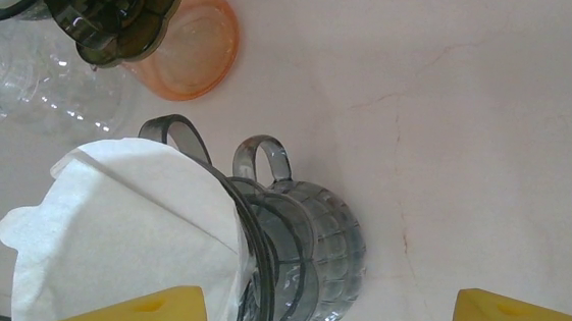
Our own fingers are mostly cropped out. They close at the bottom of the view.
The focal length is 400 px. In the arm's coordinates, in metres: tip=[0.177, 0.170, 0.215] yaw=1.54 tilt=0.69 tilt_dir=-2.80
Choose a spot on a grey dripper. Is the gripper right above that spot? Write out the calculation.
Grey dripper: at (305, 247)
Going straight down, the gripper lands at: (410, 257)
Gap right in the image ≈ -0.045 m
Gap up in the image ≈ 0.010 m
Image right, in the arm's axes = (cos(yaw), sin(yaw)) = (cos(1.54), sin(1.54)) = (0.031, 1.000)
Image up, in the arm's axes = (-sin(yaw), cos(yaw)) = (-1.000, 0.031)
Move = gap right × image right + gap up × image up = -0.045 × (0.031, 1.000) + 0.010 × (-1.000, 0.031) = (-0.011, -0.045) m
Goal = tip + move = (0.177, 0.170) + (-0.011, -0.045) = (0.166, 0.125) m
Length of the move = √((-0.011)² + (-0.045)²) = 0.046 m
Lined up (within 0.02 m)? 0.046 ≥ 0.02, so no
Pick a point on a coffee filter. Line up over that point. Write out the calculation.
Coffee filter: at (123, 226)
Going straight down, the gripper lands at: (410, 257)
Gap right in the image ≈ -0.084 m
Gap up in the image ≈ 0.018 m
Image right, in the arm's axes = (cos(yaw), sin(yaw)) = (cos(1.54), sin(1.54)) = (0.031, 1.000)
Image up, in the arm's axes = (-sin(yaw), cos(yaw)) = (-1.000, 0.031)
Move = gap right × image right + gap up × image up = -0.084 × (0.031, 1.000) + 0.018 × (-1.000, 0.031) = (-0.021, -0.083) m
Goal = tip + move = (0.177, 0.170) + (-0.021, -0.083) = (0.156, 0.087) m
Length of the move = √((-0.021)² + (-0.083)²) = 0.086 m
Lined up to begin with (within 0.02 m)? 0.086 ≥ 0.02, so no
